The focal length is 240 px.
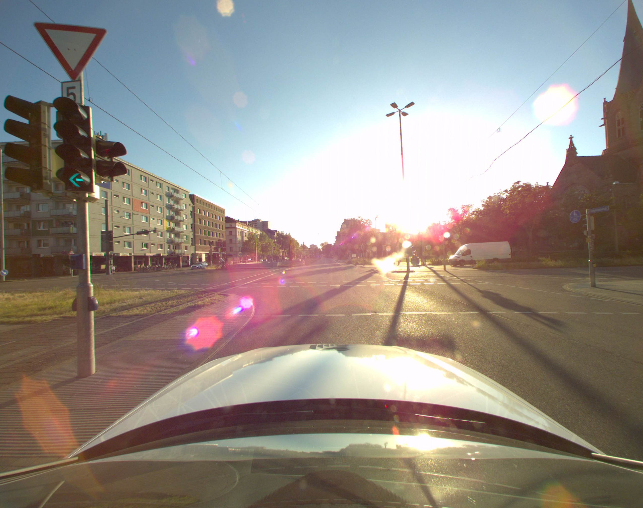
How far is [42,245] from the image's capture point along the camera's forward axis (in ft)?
123

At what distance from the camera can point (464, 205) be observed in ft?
257

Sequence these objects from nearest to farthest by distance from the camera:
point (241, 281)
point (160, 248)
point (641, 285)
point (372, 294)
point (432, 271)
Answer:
point (372, 294), point (641, 285), point (241, 281), point (432, 271), point (160, 248)

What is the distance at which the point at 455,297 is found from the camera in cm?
837

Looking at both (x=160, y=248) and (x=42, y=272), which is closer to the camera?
(x=42, y=272)

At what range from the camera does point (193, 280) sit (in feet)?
58.8

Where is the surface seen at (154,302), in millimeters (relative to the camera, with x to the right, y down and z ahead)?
(-6485, 1850, 9088)

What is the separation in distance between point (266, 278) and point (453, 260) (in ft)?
76.5

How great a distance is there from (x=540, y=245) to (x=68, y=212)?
10608 centimetres

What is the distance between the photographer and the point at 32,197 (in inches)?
1481

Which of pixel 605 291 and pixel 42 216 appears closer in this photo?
pixel 605 291

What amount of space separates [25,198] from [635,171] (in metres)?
123

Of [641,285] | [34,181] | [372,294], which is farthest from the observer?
[641,285]

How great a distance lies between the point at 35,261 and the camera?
37.7m

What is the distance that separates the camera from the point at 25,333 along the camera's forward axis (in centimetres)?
538

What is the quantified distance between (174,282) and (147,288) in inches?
150

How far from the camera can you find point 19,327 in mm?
5792

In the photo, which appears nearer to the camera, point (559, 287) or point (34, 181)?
point (34, 181)

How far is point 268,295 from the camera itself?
31.5 ft

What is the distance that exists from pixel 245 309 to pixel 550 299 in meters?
9.89

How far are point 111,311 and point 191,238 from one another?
226 feet

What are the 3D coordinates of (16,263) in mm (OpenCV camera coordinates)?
(-49241, 1689, 38332)

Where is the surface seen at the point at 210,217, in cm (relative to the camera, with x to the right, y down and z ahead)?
(-3804, -1144, 7956)
